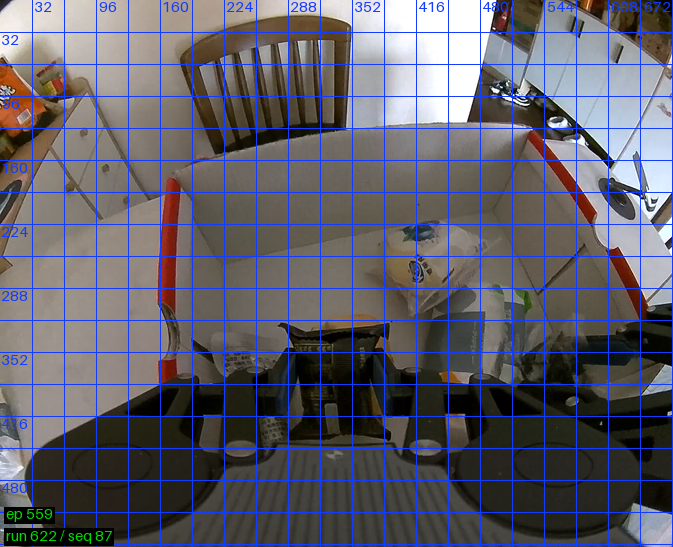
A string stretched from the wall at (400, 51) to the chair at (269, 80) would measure 17 in.
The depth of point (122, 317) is 10 in.
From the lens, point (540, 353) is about 6 in away.
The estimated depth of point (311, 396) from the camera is 5 in.
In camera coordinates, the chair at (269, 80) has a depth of 30 in.
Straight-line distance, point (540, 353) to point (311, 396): 5 in.
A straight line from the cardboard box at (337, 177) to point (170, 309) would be 6 in long.
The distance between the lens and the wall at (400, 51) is 31 in.
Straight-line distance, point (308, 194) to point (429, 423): 7 in.
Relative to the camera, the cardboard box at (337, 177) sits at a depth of 8 in.
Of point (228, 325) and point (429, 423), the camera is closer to point (429, 423).
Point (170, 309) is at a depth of 5 in.
